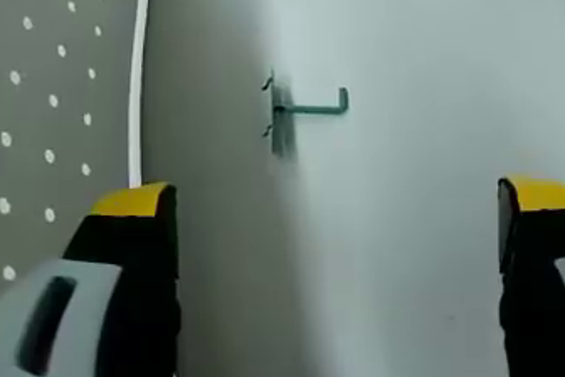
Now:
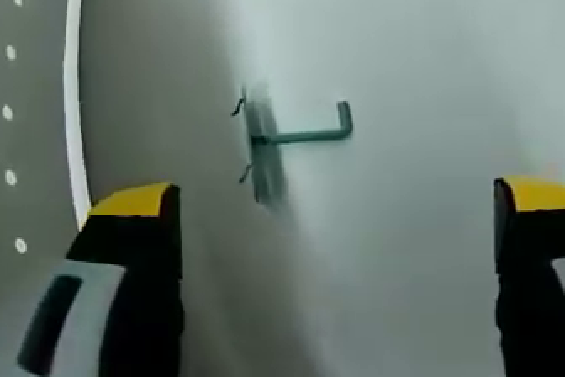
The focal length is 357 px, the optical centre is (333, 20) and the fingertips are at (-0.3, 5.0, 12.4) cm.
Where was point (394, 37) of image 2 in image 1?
[390, 43]
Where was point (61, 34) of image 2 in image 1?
[128, 48]
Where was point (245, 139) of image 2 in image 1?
[270, 107]
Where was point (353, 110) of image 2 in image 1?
[351, 94]
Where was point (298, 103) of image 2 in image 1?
[311, 83]
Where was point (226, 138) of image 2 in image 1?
[254, 107]
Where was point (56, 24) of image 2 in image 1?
[123, 38]
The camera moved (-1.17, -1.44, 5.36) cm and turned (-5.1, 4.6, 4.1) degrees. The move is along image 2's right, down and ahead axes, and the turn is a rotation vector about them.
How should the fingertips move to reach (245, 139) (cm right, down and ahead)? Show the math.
In image 1: (270, 107)
Lens distortion: small
With the camera's turn undone = (270, 107) rotated by (5.1, -4.6, -4.1) degrees = (247, 80)
Parallax in y = 80 - 139 = -59 px
Pixels from centre = 80 - 20 = 60 px
Depth = (focal length * move down - pixels from centre * move ahead) / parallax = (357 * (-1.44) - 60 * 5.36) / (-59) = (-514.08 - 321.6) / (-59) = -835.68 / (-59) = 14.2 cm
Right of the camera ~ -3.7 cm
Down from the camera ~ 5.0 cm
Offset = (right, down, depth) - fingertips = (-3.7, 5.0, 14.2) - (-0.3, 5.0, 12.4) = (-3.4, 0.0, 1.8) cm
Is that point where the fingertips would close? no
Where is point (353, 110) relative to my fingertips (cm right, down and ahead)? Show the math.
In image 1: (351, 94)
Lens distortion: small
With the camera's turn undone = (351, 94) rotated by (5.1, -4.6, -4.1) degrees = (326, 61)
Parallax in y = 61 - 110 = -49 px
Pixels from centre = 61 - 20 = 41 px
Depth = (focal length * move down - pixels from centre * move ahead) / parallax = (357 * (-1.44) - 41 * 5.36) / (-49) = (-514.08 - 219.76) / (-49) = -733.84 / (-49) = 15.0 cm
Right of the camera = (x - centre x) * depth / focal length = (353 - 333) * 15.0 / 357 = 0.8 cm
Down from the camera = (y - centre y) * depth / focal length = (110 - 20) * 15.0 / 357 = 3.8 cm
Offset = (right, down, depth) - fingertips = (0.8, 3.8, 15.0) - (-0.3, 5.0, 12.4) = (1.1, -1.2, 2.6) cm
Is that point where the fingertips would close? no
